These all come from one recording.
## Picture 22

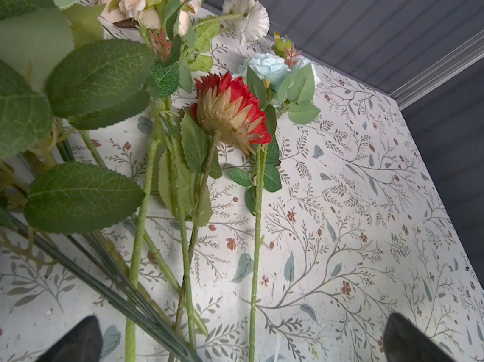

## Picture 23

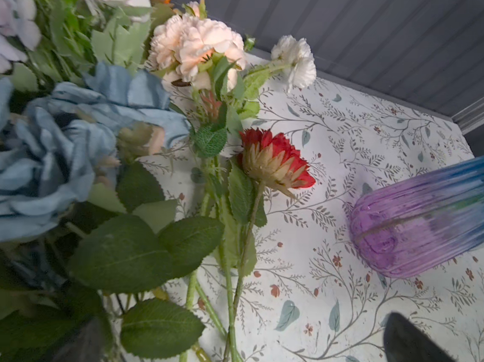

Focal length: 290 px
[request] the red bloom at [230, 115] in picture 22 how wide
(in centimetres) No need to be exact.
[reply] ~6 centimetres.
